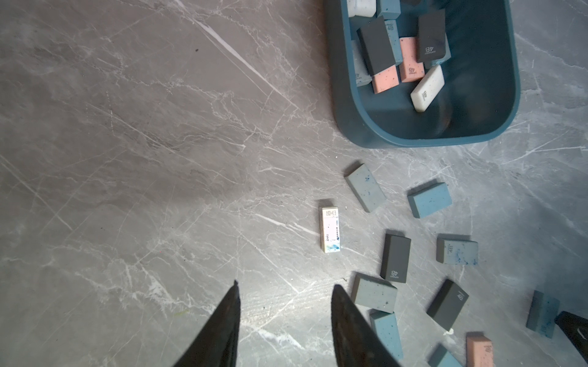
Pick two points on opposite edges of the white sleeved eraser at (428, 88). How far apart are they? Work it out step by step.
Actual size ≈ 4.8 cm
Edges: (414, 106), (442, 71)
Size in the image = √((442 - 414)² + (106 - 71)²) = 45 px
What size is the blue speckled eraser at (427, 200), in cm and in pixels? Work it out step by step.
Actual size ≈ 4.8 cm
Edges: (411, 208), (448, 192)
Size in the image = √((448 - 411)² + (208 - 192)²) = 40 px
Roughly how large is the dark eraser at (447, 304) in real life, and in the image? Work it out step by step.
Actual size ≈ 4.5 cm
Edges: (437, 322), (459, 286)
Size in the image = √((459 - 437)² + (322 - 286)²) = 42 px
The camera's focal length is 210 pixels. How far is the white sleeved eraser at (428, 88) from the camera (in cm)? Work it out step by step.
Distance from the camera = focal length × actual size / size in the image = 210 × 4.8 / 45 = 22.4 cm
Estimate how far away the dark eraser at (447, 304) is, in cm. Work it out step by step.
Distance from the camera = focal length × actual size / size in the image = 210 × 4.5 / 42 = 22.5 cm
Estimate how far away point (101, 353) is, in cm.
18.3
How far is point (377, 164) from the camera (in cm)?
23.2
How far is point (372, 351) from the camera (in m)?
0.060
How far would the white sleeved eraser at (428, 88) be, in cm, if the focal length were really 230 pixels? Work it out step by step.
Distance from the camera = focal length × actual size / size in the image = 230 × 4.8 / 45 = 24.5 cm
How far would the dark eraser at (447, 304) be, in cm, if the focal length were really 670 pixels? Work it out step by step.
Distance from the camera = focal length × actual size / size in the image = 670 × 4.5 / 42 = 71.8 cm
